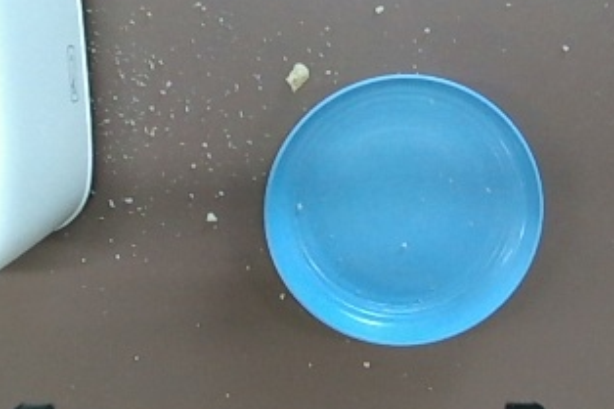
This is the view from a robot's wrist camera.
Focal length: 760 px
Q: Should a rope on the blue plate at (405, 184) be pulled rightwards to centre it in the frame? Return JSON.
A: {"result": "no"}
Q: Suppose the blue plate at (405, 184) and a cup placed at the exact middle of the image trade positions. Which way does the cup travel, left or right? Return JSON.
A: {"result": "right"}
